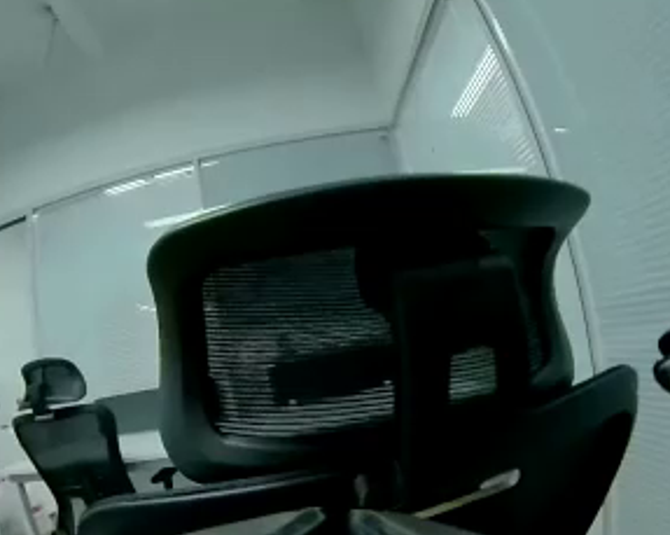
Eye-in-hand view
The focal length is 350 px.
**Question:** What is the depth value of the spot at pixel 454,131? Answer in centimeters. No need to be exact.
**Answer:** around 157 cm

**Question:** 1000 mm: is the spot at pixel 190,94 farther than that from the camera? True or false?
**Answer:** true

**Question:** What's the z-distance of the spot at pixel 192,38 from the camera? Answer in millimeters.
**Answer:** around 2550 mm

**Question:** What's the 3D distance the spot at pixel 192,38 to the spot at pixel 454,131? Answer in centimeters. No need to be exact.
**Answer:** around 226 cm

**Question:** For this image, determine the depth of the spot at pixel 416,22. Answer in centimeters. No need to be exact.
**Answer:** around 171 cm

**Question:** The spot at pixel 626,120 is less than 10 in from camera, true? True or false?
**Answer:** false

